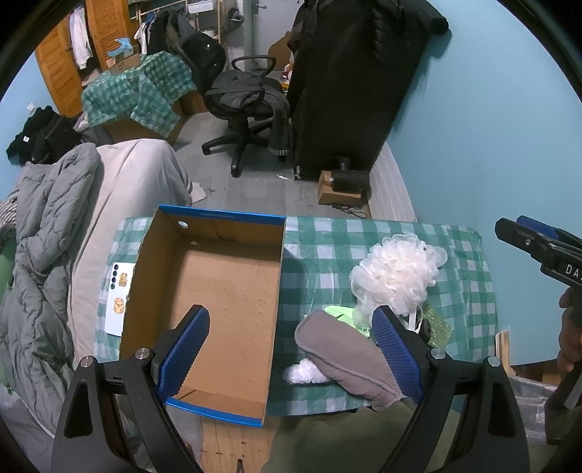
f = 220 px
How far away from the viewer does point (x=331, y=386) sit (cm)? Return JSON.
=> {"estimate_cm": 33.4}
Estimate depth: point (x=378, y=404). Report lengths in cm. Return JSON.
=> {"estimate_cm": 27.4}
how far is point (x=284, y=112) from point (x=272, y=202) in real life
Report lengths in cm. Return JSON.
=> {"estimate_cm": 54.0}
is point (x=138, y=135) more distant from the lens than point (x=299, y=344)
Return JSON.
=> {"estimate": true}
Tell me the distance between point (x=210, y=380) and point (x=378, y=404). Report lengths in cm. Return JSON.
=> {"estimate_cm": 28.8}
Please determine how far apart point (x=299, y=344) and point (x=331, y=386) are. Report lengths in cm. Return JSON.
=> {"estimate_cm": 13.0}
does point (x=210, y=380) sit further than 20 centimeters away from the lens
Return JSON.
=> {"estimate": true}
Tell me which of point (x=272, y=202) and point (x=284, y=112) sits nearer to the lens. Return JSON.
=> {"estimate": "point (x=284, y=112)"}
